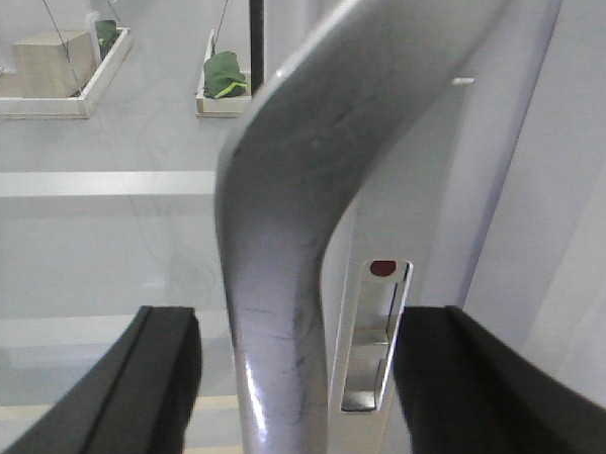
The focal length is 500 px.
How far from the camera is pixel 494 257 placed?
0.828ft

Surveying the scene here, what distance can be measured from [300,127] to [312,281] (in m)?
0.037

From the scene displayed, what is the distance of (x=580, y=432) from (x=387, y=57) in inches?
2.40

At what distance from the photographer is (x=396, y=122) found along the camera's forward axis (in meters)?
0.083

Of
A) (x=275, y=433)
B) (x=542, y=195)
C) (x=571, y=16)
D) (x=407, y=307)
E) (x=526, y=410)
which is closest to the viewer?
(x=526, y=410)

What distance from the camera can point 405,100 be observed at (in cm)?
8.1

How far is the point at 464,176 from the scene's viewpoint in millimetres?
226

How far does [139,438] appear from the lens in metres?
0.075

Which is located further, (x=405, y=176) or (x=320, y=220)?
(x=405, y=176)

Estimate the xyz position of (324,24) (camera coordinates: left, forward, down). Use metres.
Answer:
(-0.003, 0.076, -0.031)

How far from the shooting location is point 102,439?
74 mm

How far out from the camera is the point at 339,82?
77 millimetres

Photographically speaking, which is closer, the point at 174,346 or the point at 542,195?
the point at 174,346

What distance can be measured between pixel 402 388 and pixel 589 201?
0.488ft

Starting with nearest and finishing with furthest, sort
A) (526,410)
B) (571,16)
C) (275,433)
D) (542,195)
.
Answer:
(526,410) → (275,433) → (571,16) → (542,195)

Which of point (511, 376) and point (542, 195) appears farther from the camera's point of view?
point (542, 195)

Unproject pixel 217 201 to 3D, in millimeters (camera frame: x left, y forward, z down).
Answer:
(16, 93, -5)

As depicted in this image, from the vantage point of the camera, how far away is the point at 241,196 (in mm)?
88

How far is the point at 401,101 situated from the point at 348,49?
0.013m

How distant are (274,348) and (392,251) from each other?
4.45 inches

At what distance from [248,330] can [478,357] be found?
0.159 ft

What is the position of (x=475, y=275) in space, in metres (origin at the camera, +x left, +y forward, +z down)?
(-0.090, 0.263, 0.025)

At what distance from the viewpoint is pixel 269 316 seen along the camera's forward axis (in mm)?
110
